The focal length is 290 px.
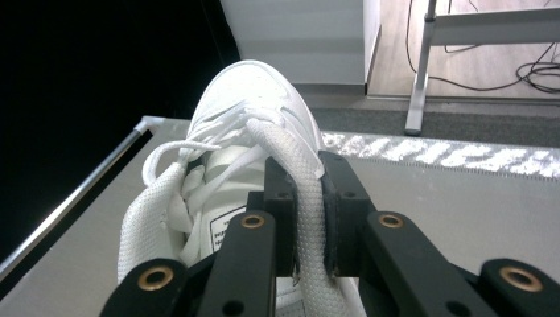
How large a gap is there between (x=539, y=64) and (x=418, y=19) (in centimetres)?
84.2

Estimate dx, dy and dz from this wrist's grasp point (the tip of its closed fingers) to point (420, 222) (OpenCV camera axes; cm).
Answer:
(8.7, 3.7, 8.2)

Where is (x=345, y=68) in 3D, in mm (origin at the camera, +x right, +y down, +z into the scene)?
(367, -501, 1594)

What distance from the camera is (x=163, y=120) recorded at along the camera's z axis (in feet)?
1.134

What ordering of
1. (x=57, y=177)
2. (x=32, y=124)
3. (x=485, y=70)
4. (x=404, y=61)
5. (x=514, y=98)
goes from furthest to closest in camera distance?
(x=404, y=61) > (x=485, y=70) > (x=514, y=98) > (x=57, y=177) > (x=32, y=124)

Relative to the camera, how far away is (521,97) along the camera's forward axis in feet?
4.671

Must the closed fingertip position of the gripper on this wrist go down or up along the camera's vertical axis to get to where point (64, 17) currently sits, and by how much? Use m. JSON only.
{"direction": "up", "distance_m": 0.455}

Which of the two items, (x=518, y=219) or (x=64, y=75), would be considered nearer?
(x=518, y=219)

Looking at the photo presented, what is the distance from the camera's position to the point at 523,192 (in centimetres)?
19.2

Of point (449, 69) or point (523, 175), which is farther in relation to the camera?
point (449, 69)

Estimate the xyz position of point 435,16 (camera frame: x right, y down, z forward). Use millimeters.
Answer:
(712, -647, 1302)

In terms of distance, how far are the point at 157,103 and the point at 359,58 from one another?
104.2cm

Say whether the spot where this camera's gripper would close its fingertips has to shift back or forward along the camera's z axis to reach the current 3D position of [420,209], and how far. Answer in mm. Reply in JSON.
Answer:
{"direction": "forward", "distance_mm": 88}

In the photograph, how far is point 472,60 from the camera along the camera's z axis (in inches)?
66.89

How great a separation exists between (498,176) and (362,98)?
153.4 cm

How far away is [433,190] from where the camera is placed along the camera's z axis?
0.681 ft

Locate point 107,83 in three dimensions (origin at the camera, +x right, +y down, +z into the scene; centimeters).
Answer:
(-64.6, -27.9, 107.3)

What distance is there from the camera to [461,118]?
1.410m

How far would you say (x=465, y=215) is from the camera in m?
0.190

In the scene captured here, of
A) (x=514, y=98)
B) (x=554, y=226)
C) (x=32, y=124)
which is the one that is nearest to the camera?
(x=554, y=226)

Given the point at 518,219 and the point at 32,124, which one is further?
the point at 32,124

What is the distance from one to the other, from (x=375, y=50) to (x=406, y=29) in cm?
37.3

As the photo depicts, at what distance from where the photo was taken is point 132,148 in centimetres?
33.8

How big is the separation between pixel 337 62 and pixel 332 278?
1.633 metres

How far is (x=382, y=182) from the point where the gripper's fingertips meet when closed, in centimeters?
13.1

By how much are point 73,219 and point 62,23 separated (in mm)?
940

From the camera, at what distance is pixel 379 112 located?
5.072 feet
